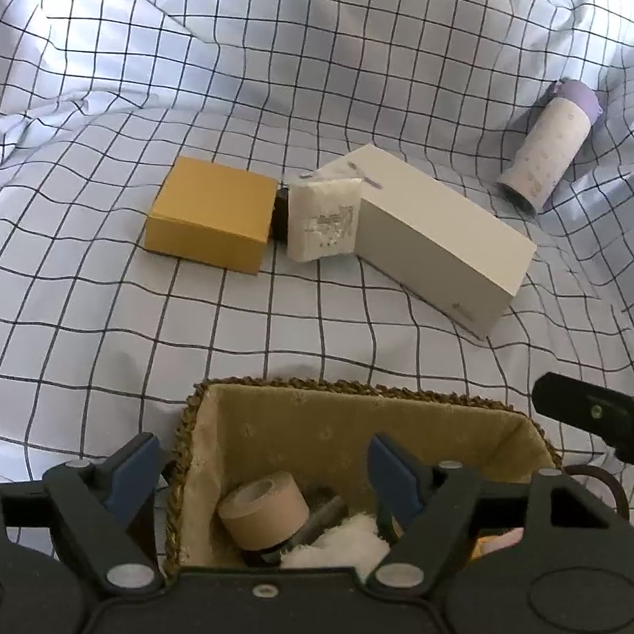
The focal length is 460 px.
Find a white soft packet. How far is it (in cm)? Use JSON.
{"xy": [321, 218], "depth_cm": 30.6}
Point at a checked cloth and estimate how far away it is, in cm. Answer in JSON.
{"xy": [49, 316], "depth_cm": 27.4}
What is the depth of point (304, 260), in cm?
32.2
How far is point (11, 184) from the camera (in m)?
0.324
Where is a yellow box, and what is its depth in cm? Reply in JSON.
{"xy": [211, 212], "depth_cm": 30.8}
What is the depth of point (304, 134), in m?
0.473
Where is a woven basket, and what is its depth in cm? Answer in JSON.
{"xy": [202, 401], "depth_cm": 22.4}
